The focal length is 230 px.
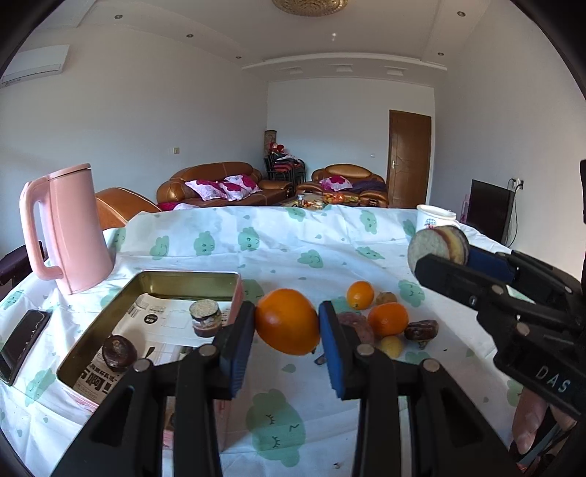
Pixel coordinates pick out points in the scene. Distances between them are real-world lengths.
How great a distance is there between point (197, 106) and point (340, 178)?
103.52 inches

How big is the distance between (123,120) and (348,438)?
289.5 centimetres

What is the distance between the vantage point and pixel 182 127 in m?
2.507

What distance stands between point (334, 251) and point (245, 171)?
3.503m

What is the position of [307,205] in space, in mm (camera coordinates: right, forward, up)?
(202, 2193, 454)

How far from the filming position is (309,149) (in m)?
4.338

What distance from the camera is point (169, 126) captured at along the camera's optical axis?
2.300 meters

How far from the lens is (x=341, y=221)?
49.8cm

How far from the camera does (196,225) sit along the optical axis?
45.3 centimetres

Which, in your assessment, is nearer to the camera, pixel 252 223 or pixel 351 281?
pixel 351 281

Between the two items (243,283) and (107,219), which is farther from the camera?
(107,219)

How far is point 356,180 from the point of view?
3.762m

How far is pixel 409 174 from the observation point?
3842 millimetres

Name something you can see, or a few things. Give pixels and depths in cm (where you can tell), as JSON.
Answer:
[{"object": "small yellow fruit", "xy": [392, 346], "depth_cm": 18.8}, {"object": "dark brown lumpy fruit", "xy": [421, 331], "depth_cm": 19.5}, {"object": "large smooth-skinned orange", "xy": [288, 321], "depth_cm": 10.7}, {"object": "pink outer wall", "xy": [236, 298]}, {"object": "dark brown wrinkled fruit", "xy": [119, 351], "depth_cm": 15.5}]

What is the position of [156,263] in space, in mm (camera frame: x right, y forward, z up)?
(-243, 369, -23)

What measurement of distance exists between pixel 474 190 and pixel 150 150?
3.576 m

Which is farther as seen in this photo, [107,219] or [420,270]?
[107,219]

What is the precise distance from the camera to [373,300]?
0.289 metres
